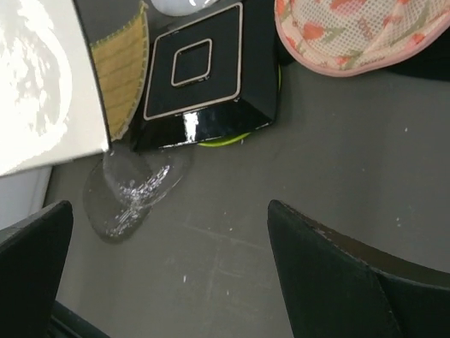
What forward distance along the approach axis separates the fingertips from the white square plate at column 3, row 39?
About 26.9 centimeters.
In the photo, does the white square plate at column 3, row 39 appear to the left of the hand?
Yep.
